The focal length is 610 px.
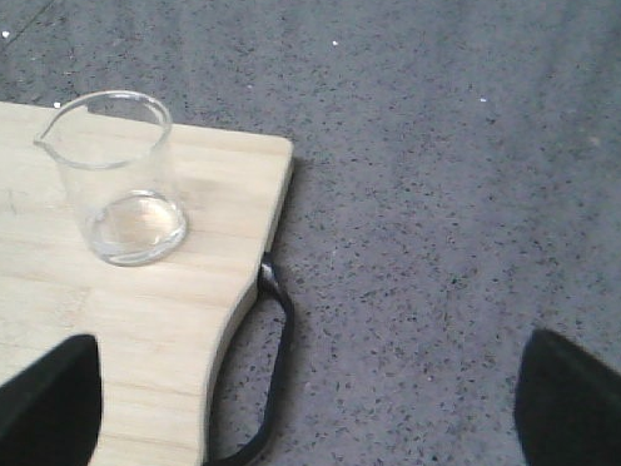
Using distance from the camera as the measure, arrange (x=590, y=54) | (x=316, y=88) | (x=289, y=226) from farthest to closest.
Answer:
(x=590, y=54) → (x=316, y=88) → (x=289, y=226)

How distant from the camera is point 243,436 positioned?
0.24 meters

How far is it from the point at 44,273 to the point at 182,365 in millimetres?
78

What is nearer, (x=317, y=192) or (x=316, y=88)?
(x=317, y=192)

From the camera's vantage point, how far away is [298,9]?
1.549ft

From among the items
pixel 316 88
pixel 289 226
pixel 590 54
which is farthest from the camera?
pixel 590 54

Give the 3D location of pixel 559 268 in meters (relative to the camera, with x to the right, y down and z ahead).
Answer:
(0.120, 0.017, 0.297)

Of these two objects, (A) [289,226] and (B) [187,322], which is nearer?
(B) [187,322]

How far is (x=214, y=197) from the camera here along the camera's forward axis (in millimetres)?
300

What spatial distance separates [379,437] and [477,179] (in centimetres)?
16.4

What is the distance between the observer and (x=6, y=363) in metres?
0.24

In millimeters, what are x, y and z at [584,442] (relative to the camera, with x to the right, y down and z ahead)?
(42, 32, 95)

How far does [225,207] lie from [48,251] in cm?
8.0

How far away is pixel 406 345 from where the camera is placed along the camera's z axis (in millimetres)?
265

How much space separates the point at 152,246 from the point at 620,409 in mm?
218

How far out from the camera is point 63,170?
238mm

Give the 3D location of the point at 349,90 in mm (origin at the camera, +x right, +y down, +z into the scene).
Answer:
(26, -93, 398)

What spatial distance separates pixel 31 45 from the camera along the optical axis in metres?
0.42

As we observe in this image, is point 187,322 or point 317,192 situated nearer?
point 187,322

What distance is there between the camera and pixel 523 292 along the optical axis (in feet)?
0.94

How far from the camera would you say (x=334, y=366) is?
0.26m

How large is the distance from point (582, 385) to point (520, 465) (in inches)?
6.09

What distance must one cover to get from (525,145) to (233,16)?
0.24m
